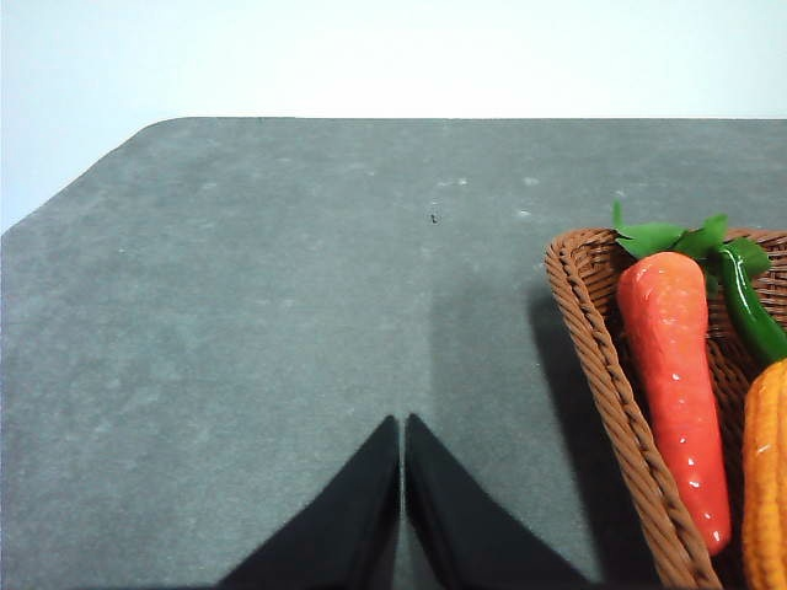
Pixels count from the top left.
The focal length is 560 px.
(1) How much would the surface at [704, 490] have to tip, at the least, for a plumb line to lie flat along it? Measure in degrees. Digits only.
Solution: 73
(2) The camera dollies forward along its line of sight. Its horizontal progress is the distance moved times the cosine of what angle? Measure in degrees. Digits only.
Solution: 34
